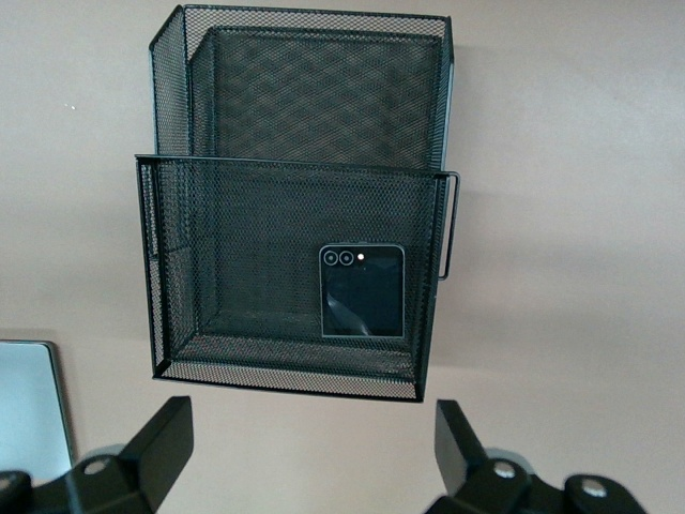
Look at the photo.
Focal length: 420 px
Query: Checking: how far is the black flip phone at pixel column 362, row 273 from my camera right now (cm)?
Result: around 34.8 cm
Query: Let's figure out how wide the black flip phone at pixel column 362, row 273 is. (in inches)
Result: around 2.7 in
